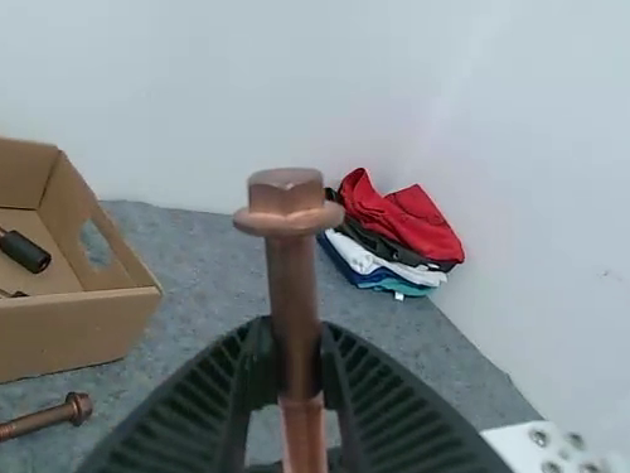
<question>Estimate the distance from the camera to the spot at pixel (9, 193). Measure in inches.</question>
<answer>around 18.8 inches</answer>
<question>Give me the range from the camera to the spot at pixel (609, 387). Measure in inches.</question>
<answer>around 25.2 inches</answer>
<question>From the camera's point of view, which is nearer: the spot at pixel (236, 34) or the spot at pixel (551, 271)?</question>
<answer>the spot at pixel (236, 34)</answer>
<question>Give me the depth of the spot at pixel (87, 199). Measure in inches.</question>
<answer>around 18.0 inches</answer>
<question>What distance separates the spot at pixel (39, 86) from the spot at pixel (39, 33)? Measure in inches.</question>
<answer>around 1.8 inches</answer>
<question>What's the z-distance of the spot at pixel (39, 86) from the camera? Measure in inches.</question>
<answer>around 18.9 inches</answer>
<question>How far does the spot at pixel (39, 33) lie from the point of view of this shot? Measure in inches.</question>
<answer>around 17.9 inches</answer>
